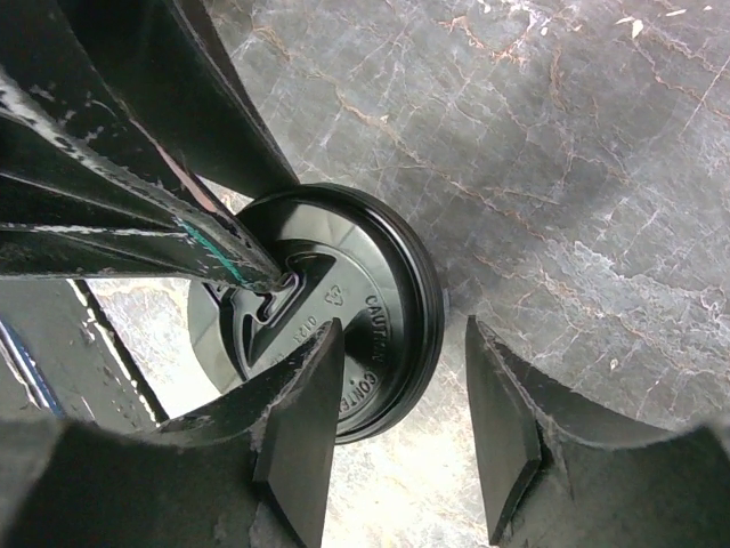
From the camera, how far is pixel (395, 383)? Reply in plain English.

15.2 cm from the camera.

Depth reading at pixel (317, 33)? Reply in plain English.

That's 27.6 cm.

which one closer to camera, pixel (249, 148) or pixel (205, 30)? Reply in plain English.

Pixel (205, 30), I think.

Which lies at a shorter distance from the camera: pixel (608, 135) or pixel (162, 256)? Reply in plain English.

Pixel (162, 256) is nearer the lens.

How far apart are pixel (205, 30) and pixel (395, 383) in real space, point to point? Reply in plain English.

About 11.2 cm, straight-line.

Camera distance of pixel (340, 331)? Reply in plain English.

Somewhere near 14.0 cm.

